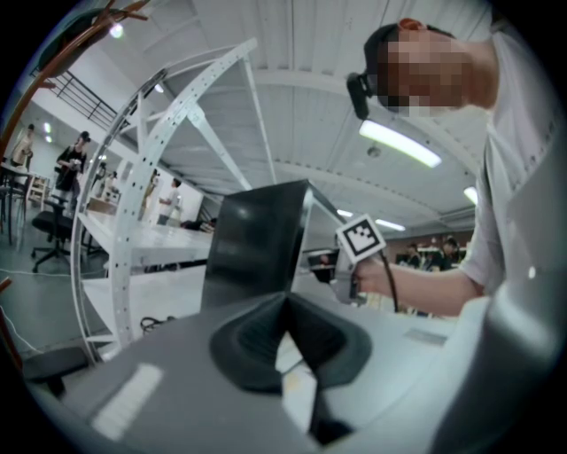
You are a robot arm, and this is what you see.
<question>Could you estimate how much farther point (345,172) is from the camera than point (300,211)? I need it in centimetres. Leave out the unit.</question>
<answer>242.4</answer>
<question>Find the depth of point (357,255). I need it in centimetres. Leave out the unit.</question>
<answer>20.4</answer>
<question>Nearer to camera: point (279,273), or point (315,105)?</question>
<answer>point (279,273)</answer>
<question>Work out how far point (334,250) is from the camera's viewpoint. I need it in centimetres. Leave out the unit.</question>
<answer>23.6</answer>
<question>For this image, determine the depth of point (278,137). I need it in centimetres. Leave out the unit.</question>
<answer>213.7</answer>
